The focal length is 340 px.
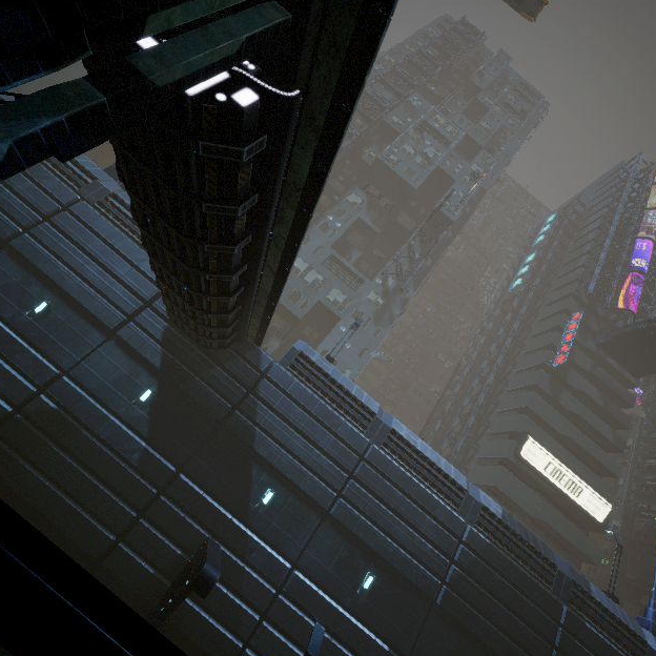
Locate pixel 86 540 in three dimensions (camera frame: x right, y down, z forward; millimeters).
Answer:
(-8480, 7482, 11691)

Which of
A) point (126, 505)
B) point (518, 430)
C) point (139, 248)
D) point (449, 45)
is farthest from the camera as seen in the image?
point (449, 45)

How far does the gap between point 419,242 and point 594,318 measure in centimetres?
2342

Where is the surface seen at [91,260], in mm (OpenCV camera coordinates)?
(-10741, -3082, 15222)

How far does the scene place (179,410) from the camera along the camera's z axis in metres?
14.2

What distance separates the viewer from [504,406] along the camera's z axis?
37.1 metres

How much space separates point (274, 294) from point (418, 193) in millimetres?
38801

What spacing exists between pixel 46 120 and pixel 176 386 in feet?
41.8

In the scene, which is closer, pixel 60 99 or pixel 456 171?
pixel 60 99

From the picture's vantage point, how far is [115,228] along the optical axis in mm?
15825

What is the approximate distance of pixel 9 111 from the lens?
299 centimetres

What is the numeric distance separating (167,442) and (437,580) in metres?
13.1

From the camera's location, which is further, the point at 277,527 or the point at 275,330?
the point at 275,330

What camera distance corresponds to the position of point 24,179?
15364mm

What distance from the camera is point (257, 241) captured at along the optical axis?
27.1 ft

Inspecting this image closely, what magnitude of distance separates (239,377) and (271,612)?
9.03 m

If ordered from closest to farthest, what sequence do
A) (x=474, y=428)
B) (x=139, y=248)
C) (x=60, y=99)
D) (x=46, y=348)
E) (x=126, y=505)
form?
(x=60, y=99), (x=126, y=505), (x=46, y=348), (x=139, y=248), (x=474, y=428)

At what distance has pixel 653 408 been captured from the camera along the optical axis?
154 ft

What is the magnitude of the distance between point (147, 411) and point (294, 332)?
23.7 m

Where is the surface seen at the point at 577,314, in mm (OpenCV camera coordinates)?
(28401, -1487, 38567)

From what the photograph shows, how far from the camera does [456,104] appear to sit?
5377 centimetres

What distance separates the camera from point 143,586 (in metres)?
11.7

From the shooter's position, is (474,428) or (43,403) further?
(474,428)
